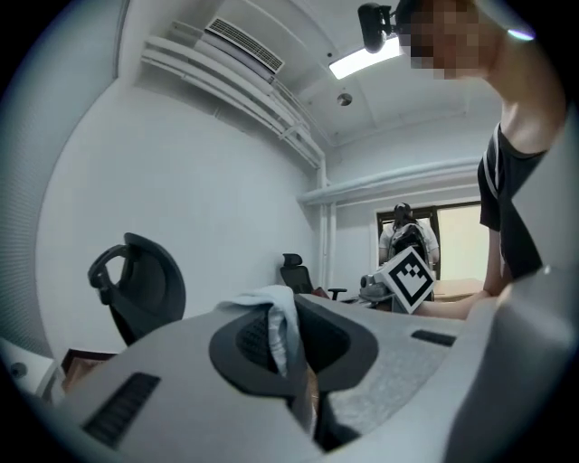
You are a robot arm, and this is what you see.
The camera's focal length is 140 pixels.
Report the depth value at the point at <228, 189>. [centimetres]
145.1 centimetres

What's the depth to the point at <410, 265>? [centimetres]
17.8 centimetres

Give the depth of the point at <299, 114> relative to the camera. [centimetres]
180.4 centimetres

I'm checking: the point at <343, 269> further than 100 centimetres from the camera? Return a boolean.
True

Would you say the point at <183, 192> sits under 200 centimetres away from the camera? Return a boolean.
True

